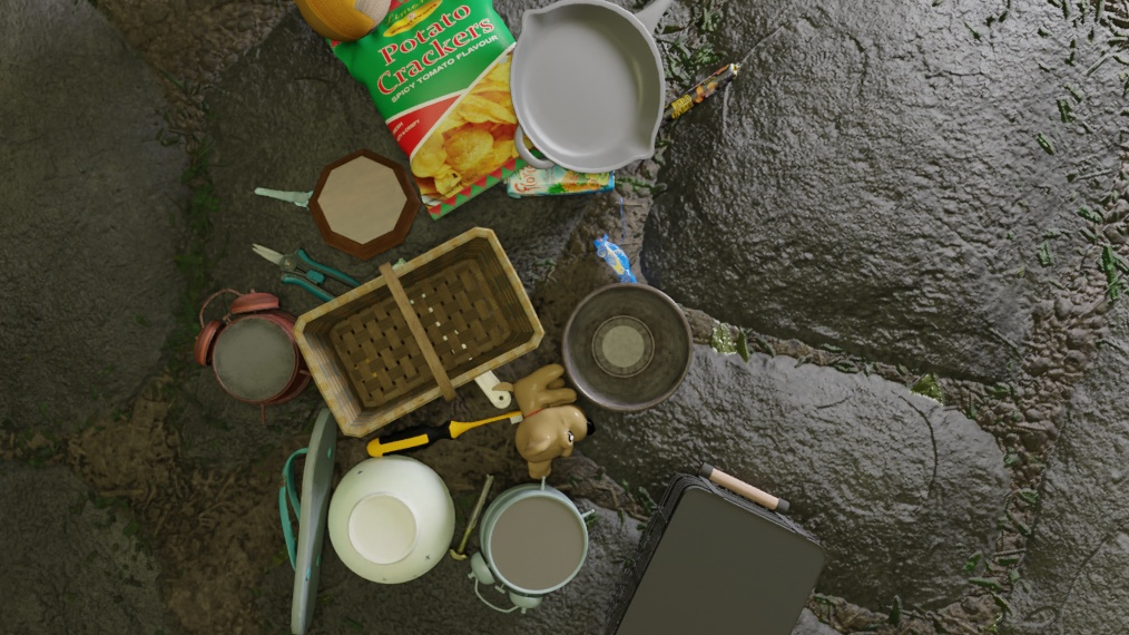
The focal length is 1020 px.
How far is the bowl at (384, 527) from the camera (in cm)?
119.7
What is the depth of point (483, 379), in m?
1.213
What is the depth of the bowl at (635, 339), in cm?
117.0
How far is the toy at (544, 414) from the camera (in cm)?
116.8
